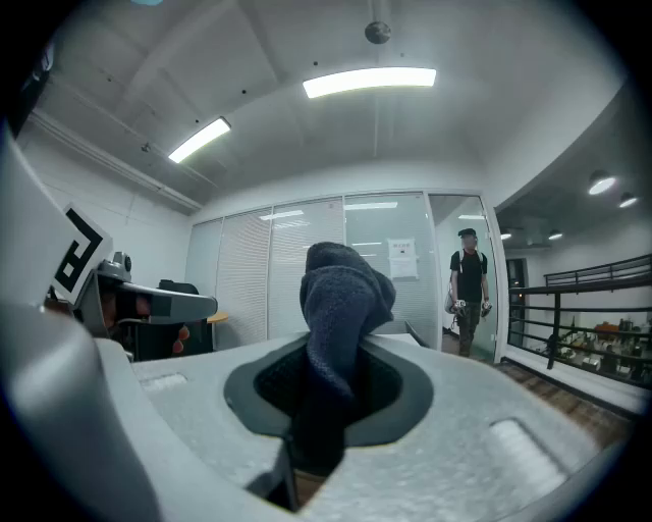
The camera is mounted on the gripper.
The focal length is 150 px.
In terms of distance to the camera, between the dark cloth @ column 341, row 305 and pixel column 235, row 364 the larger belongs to the dark cloth @ column 341, row 305.
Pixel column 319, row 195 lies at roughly 2.1 m from the camera.
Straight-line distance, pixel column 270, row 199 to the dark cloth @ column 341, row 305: 2.6 m.
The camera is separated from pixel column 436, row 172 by 1.9 m.
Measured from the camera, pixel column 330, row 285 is 0.1 m away.
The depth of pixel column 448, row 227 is 1.8 m.
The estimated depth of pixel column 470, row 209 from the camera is 1.7 m.
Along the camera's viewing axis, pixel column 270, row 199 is 2.3 m out.
